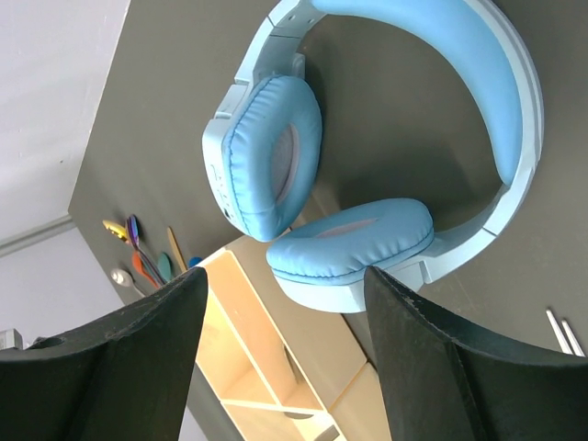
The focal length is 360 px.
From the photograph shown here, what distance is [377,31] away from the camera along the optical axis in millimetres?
220

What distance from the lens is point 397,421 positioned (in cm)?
10.3

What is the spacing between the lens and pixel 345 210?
10.49 inches

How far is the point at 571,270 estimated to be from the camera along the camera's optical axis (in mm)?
205

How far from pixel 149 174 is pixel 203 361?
0.869 feet

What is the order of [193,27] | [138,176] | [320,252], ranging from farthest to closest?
[138,176] → [193,27] → [320,252]

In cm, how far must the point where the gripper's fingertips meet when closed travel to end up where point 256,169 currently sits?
8.9

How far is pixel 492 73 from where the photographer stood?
0.161 metres

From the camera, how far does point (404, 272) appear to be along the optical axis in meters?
0.199

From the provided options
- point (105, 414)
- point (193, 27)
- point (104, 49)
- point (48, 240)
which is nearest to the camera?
point (105, 414)

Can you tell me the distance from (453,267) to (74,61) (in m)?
0.453

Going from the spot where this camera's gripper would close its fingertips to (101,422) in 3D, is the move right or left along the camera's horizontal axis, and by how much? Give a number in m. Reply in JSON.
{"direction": "left", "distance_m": 0.032}

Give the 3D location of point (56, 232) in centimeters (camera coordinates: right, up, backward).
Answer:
(-58.2, -2.3, -87.3)

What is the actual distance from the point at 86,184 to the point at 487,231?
2.347 feet

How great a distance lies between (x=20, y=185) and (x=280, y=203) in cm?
57.8

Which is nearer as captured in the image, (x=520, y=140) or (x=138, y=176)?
(x=520, y=140)

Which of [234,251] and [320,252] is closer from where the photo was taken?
[320,252]

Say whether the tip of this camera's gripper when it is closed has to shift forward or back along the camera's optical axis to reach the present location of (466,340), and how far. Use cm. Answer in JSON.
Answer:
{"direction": "back", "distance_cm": 7.4}

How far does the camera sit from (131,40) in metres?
0.397

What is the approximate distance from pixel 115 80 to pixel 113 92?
0.87 inches

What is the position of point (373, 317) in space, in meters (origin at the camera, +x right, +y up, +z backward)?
(0.029, -0.034, -0.130)

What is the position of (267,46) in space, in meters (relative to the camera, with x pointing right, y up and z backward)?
(-0.016, 0.108, -0.218)

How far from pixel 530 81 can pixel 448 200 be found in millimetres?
94

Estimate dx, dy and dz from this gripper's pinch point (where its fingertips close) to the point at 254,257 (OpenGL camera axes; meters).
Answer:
(-0.030, -0.009, -0.161)

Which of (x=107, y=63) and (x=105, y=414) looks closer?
(x=105, y=414)

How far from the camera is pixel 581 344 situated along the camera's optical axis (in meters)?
0.218

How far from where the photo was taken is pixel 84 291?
0.879 meters
